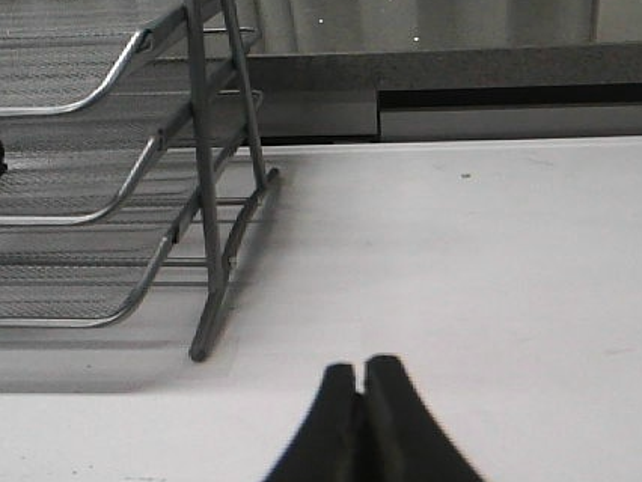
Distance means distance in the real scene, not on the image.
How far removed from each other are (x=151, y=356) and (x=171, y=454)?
0.088 meters

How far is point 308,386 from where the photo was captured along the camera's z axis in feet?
1.356

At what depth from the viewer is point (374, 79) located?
0.704 metres

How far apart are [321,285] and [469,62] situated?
299 mm

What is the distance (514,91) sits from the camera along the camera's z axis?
2.298ft

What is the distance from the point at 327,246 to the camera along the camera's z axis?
55.8cm

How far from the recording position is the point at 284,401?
40.3 centimetres

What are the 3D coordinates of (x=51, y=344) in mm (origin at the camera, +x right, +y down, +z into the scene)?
(-165, 63, 471)

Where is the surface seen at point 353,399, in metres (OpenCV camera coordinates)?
(0.004, 0.021, 0.099)

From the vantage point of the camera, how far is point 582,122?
0.701 m

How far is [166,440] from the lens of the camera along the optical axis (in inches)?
15.20

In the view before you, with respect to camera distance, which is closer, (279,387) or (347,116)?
(279,387)

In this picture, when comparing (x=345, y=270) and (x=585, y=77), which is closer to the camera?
(x=345, y=270)

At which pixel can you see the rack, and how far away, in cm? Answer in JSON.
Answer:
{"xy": [202, 97], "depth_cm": 46.6}

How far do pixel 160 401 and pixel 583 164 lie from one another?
43.5cm

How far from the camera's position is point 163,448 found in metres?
0.382

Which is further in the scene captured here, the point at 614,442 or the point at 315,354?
the point at 315,354

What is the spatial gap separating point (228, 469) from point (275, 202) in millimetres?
302
